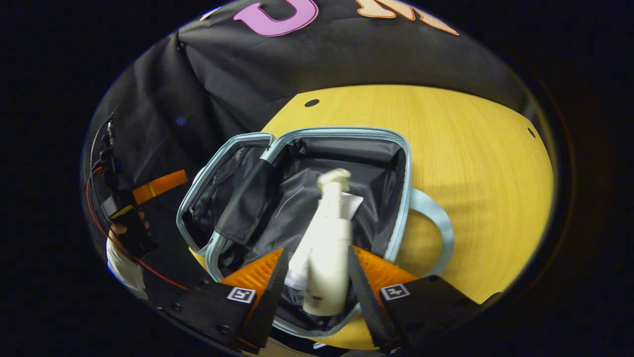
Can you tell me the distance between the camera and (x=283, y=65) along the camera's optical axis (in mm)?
413

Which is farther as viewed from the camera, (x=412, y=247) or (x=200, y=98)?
(x=200, y=98)

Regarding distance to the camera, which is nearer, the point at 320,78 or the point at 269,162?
the point at 269,162

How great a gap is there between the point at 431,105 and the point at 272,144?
0.438 meters

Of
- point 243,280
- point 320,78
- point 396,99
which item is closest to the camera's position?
point 243,280

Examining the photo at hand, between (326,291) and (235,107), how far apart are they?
0.845 meters

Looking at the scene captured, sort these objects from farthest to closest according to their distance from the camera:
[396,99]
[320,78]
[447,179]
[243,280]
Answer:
[320,78]
[396,99]
[447,179]
[243,280]

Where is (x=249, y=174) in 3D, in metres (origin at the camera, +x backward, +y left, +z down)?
(-0.262, 0.118, -0.016)

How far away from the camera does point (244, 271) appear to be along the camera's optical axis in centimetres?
8.7

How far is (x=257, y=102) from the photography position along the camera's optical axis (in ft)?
1.981

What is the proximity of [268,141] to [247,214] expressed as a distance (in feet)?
0.615

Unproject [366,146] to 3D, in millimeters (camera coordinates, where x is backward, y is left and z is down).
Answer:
(-230, -77, -64)

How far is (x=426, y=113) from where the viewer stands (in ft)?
0.967

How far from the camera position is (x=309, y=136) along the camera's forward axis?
10.87 inches

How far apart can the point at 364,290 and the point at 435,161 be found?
0.281m

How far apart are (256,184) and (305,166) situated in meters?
0.105

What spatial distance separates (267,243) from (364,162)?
0.228 meters

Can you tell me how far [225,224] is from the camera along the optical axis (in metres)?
0.214

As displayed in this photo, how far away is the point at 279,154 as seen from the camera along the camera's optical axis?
0.291 meters

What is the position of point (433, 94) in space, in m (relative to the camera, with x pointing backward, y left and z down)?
(-0.320, -0.372, -0.319)

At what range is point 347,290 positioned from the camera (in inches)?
4.31

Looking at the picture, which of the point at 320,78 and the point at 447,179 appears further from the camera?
the point at 320,78

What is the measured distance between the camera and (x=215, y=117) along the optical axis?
1.983ft
